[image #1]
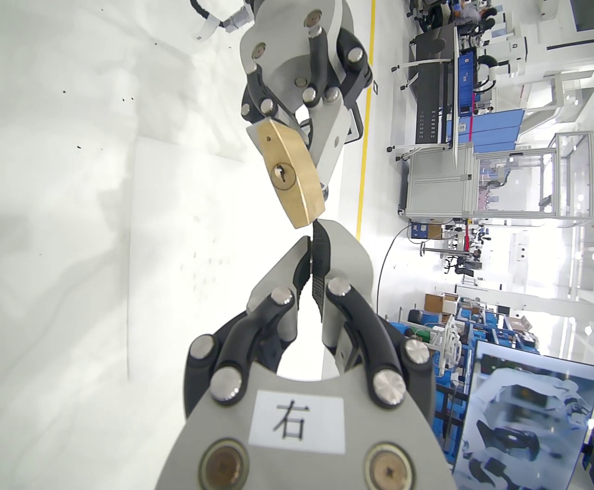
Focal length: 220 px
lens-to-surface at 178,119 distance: 27.6 cm.
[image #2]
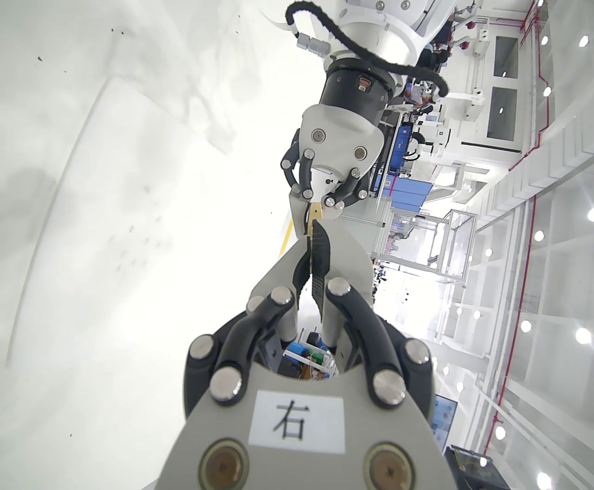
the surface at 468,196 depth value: 737.6 cm.
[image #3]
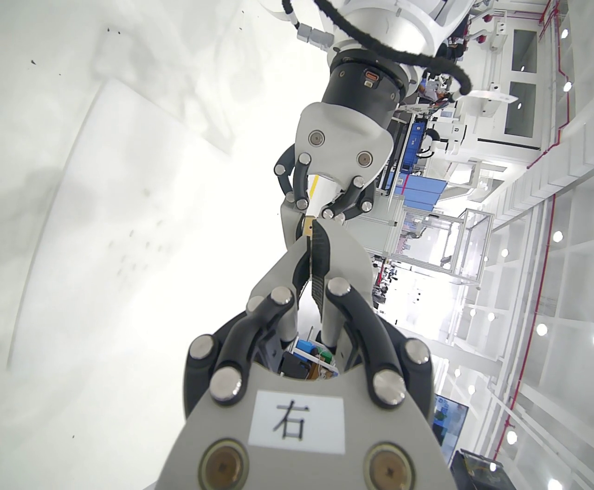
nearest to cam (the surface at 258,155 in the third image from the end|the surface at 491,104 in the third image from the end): The surface at 258,155 in the third image from the end.
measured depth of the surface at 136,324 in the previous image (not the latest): 27.4 cm.
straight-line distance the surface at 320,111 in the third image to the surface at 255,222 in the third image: 29.2 cm.
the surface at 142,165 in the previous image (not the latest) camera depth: 24.0 cm.
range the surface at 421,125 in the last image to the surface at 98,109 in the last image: 334.3 cm.
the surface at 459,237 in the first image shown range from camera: 403.1 cm.
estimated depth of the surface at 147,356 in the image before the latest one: 29.7 cm.
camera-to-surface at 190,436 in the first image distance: 4.8 cm.
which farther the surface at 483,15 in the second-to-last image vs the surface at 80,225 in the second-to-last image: The surface at 483,15 in the second-to-last image.
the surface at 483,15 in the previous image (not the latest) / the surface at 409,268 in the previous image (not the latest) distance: 765.1 cm.
